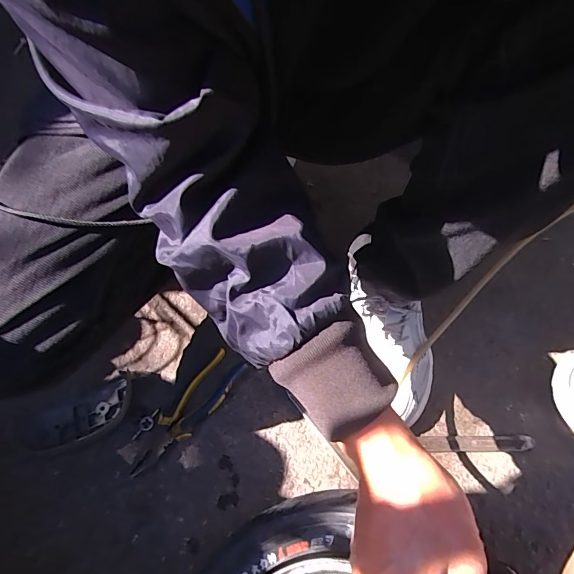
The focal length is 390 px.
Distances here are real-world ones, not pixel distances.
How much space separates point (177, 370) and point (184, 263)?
0.35 meters

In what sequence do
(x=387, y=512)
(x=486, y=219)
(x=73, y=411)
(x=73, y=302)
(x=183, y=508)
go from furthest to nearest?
(x=73, y=411) > (x=183, y=508) > (x=73, y=302) > (x=486, y=219) > (x=387, y=512)

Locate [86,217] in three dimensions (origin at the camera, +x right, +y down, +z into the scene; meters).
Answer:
(-0.179, -0.062, 0.350)

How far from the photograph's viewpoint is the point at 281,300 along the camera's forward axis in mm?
257

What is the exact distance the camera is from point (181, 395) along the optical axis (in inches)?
20.88

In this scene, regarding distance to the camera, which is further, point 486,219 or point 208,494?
point 208,494

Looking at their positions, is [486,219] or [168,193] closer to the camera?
[168,193]

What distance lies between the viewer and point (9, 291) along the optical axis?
334 millimetres

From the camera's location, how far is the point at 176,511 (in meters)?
0.47

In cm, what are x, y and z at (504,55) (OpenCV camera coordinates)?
(11.3, -12.1, 20.4)

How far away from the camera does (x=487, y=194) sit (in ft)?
0.91

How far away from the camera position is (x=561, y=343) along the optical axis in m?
0.56

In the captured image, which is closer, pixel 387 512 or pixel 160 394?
pixel 387 512

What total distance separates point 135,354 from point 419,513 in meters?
0.47

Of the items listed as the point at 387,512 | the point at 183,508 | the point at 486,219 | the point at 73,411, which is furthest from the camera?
the point at 73,411

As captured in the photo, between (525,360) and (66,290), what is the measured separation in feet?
1.89

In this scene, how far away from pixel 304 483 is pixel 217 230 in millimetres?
363

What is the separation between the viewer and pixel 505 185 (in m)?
0.26

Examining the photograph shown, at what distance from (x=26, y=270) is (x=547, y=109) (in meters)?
0.40

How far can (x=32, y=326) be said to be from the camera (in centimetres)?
33.8

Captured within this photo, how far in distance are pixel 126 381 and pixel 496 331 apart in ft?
1.76

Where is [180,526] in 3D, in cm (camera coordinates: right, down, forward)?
(-12.4, 27.9, 45.7)

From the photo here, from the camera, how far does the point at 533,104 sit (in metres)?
0.21
